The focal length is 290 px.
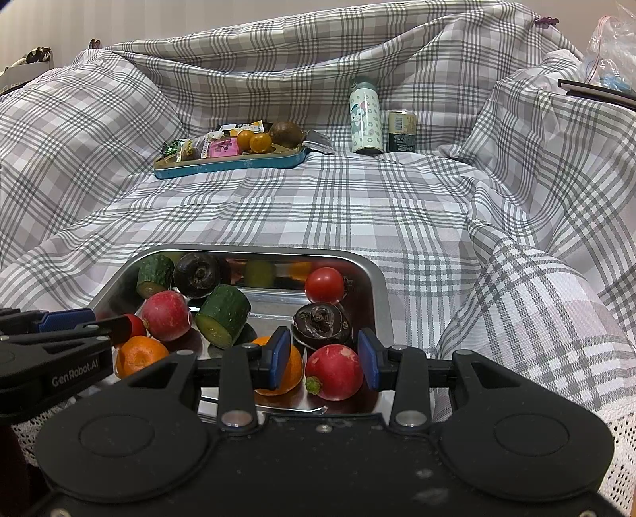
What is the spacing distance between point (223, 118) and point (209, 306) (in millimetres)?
598

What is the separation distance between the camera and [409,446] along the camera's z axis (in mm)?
48

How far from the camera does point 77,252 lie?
262 millimetres

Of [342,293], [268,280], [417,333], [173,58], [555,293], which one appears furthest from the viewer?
[173,58]

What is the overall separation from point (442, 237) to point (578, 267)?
155 millimetres

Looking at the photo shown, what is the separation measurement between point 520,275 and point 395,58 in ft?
1.874

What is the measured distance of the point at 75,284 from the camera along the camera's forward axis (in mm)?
226

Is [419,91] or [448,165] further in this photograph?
[419,91]

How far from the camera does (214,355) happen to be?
21.5cm

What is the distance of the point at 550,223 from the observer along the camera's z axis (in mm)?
273

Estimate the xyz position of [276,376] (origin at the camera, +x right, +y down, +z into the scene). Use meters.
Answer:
(-0.016, 0.038, 0.092)

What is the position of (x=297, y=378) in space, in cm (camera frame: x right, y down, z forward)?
(-1.8, 7.6, 18.2)

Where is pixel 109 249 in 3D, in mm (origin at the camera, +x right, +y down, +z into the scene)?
(-267, -14, 298)

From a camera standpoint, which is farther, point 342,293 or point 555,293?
point 342,293

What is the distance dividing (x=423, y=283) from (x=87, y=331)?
0.873 feet

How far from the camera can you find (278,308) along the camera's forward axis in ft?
0.845

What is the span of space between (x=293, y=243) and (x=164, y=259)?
0.131 meters

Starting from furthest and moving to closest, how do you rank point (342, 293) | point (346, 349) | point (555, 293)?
point (342, 293) → point (346, 349) → point (555, 293)

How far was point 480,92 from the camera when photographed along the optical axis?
1.579 feet

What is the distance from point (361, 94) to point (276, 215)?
0.383 m

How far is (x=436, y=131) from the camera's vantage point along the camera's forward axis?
56.2 centimetres

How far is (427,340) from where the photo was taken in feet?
0.737

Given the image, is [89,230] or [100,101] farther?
[100,101]
